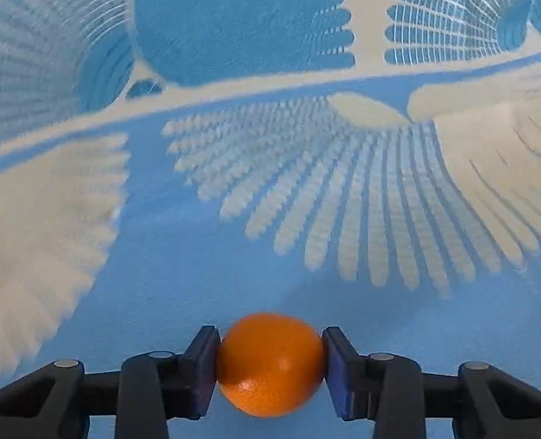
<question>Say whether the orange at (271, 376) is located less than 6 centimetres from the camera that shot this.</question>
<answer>No</answer>
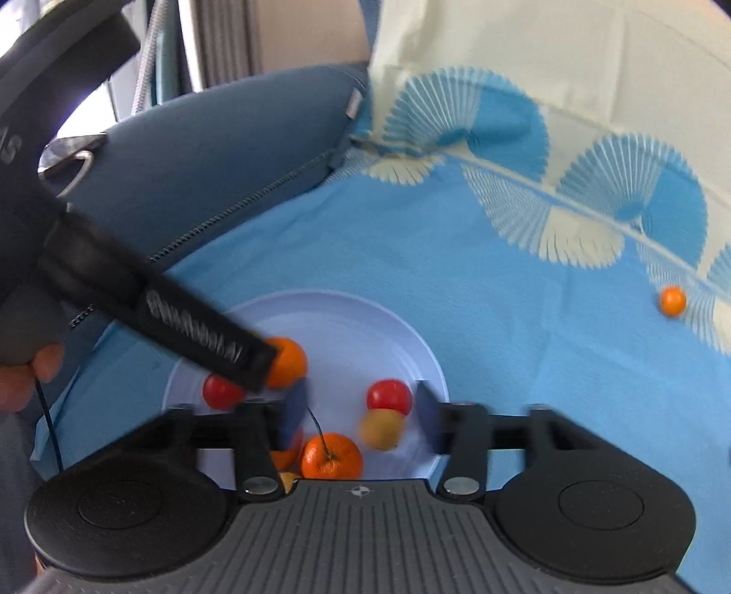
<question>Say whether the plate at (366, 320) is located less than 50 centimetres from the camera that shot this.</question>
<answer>Yes</answer>
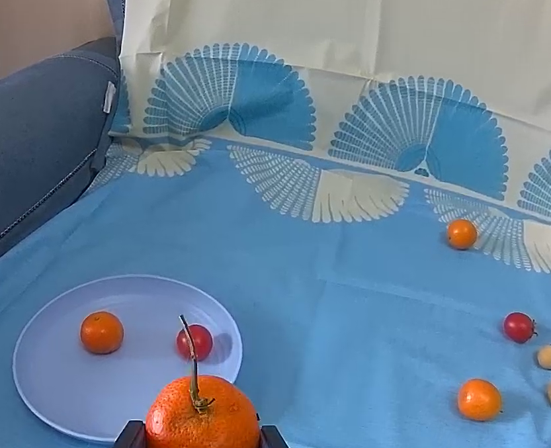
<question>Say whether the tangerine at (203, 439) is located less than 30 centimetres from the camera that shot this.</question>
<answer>Yes</answer>
